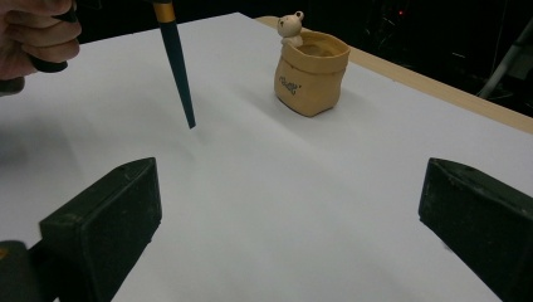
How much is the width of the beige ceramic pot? 7.3 cm.
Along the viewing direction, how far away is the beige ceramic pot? 29.7 cm.
